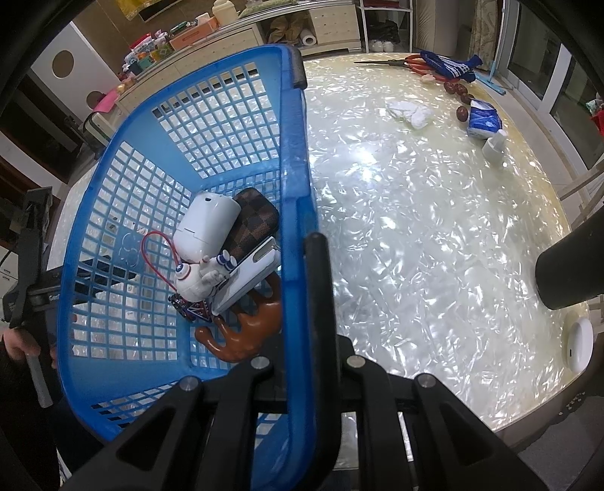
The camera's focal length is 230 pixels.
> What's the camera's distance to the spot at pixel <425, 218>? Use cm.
19.7 centimetres
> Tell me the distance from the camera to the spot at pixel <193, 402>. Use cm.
5.6 centimetres
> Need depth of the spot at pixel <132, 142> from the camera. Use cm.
16.1 centimetres
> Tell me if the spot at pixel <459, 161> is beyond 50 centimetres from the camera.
no
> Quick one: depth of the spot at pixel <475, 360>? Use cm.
14.7 centimetres
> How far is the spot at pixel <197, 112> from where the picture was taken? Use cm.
18.2 centimetres
